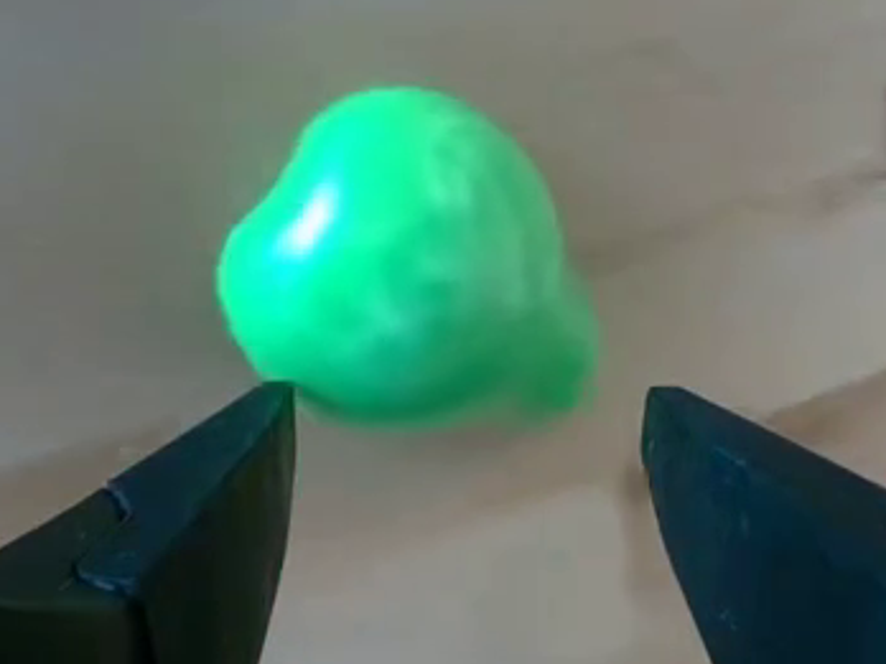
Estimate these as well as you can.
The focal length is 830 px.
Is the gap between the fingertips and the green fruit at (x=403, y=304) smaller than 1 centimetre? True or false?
false

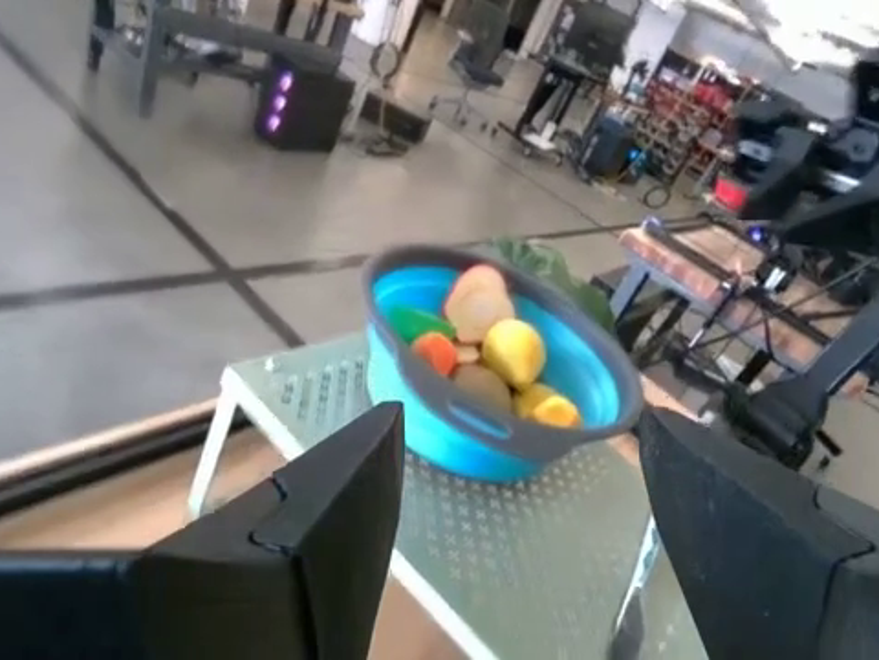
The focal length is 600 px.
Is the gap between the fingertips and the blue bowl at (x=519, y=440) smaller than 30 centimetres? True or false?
true

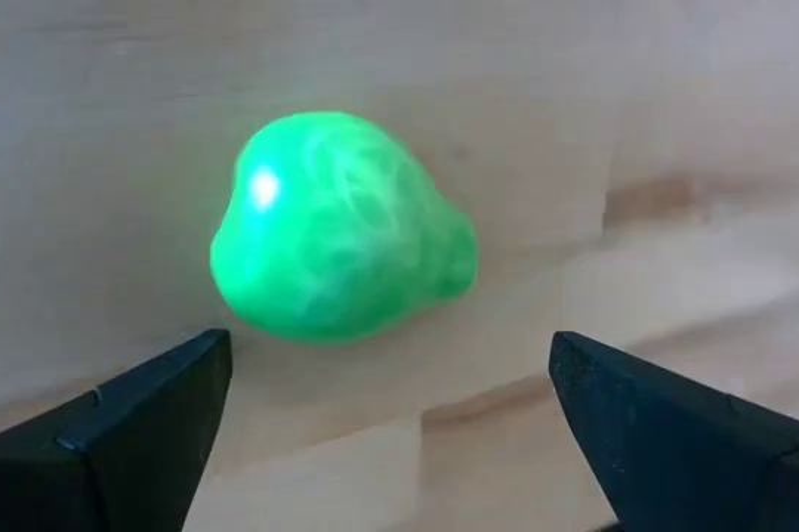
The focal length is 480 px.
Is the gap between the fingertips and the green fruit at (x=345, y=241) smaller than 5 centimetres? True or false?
true

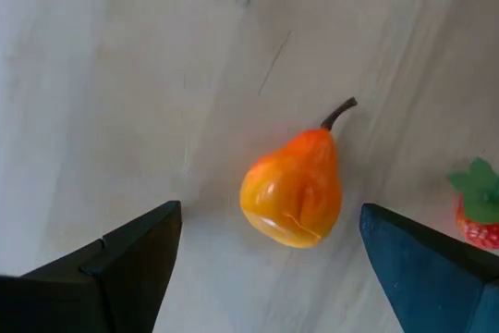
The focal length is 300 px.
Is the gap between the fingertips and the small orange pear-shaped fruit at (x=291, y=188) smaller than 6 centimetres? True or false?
true

